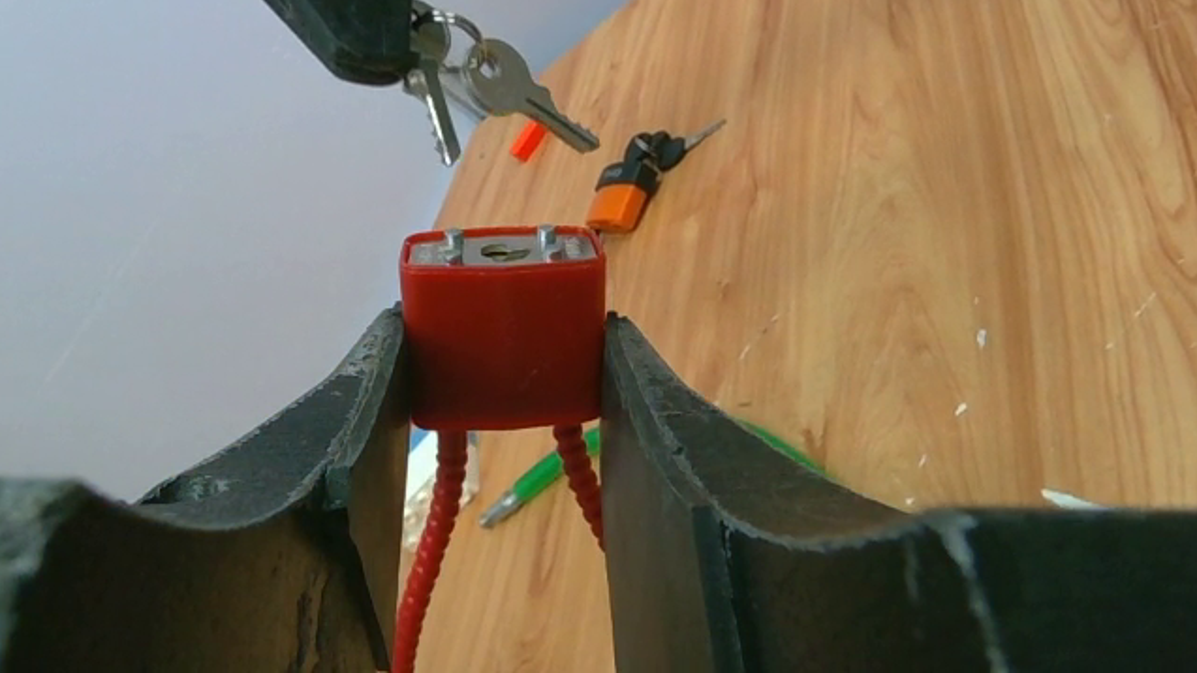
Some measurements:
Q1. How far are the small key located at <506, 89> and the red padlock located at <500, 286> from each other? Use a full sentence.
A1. As the crow flies, the small key located at <506, 89> to the red padlock located at <500, 286> is 39 mm.

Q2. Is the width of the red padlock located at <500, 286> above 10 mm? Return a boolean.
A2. true

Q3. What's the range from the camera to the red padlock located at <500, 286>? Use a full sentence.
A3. The distance from the camera to the red padlock located at <500, 286> is 128 mm.

